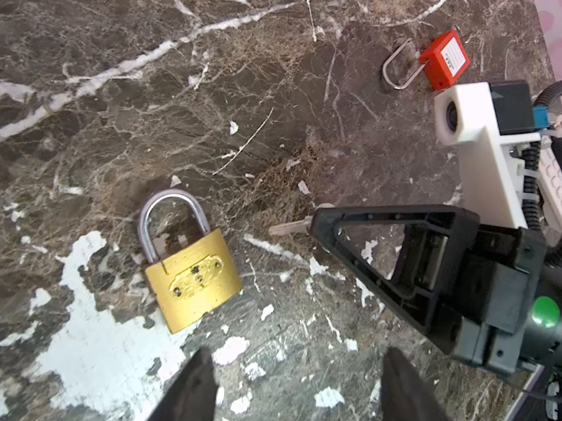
Which way should the wrist shift in the image, left or right, to go from hovering above the padlock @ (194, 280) to hovering above the key @ (289, 228)?
(A) right
(B) left
A
Is it false or true that the key @ (289, 228) lies on the side of the steel shackle opposite the right?
(A) false
(B) true
A
If a left-to-right scan line sweeps across the photo, does it pass the gripper after or before the steel shackle?
(A) after
(B) before
A
Suppose the padlock gets bumped leftward in the photo. Does that move it toward the centre?
(A) no
(B) yes
A
